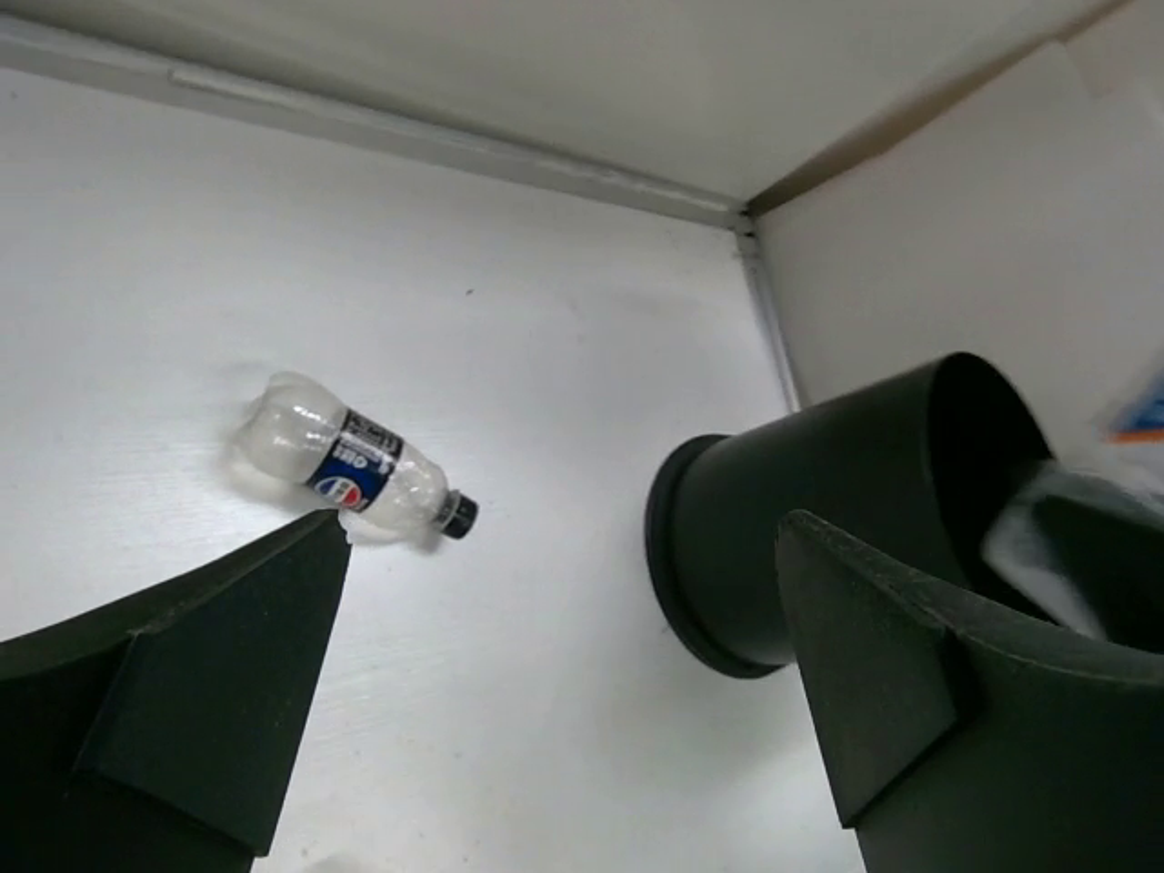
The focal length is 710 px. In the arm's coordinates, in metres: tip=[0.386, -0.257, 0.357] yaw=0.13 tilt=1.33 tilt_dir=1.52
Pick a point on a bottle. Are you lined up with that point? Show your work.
Bottle: pixel (301, 435)
Spot straight below the gripper: (228, 653)
Offset right in the image ≈ 0.009 m
Offset up in the image ≈ 0.119 m
Image right, in the arm's axes = (cos(yaw), sin(yaw)) = (cos(0.13), sin(0.13)) = (0.992, 0.130)
Image up, in the arm's axes = (-sin(yaw), cos(yaw)) = (-0.130, 0.992)
Move = offset right × image right + offset up × image up = 0.009 × (0.992, 0.130) + 0.119 × (-0.130, 0.992) = (-0.007, 0.119) m
New position = tip + move = (0.386, -0.257) + (-0.007, 0.119) = (0.379, -0.138) m
Length of the move = √((-0.007)² + 0.119²) = 0.119 m
Lined up (within 0.02 m)? 0.119 ≥ 0.02, so no
